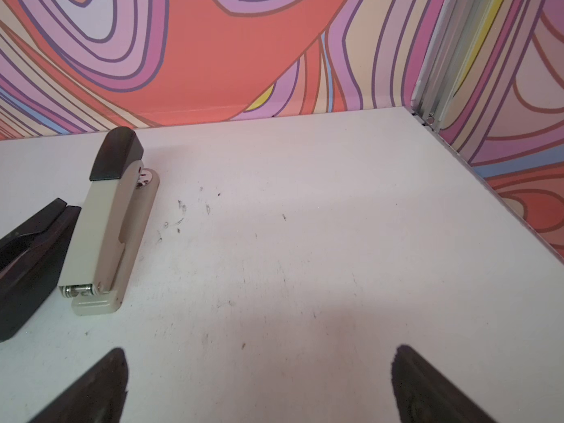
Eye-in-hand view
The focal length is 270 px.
1. Stitching this image onto the right end of a panorama, would the beige stapler sit nearer the stitch line than the far edge?
yes
2. If someone looks at a mirrored copy of this photo, which side, right or left, should they search for the beige stapler?
right
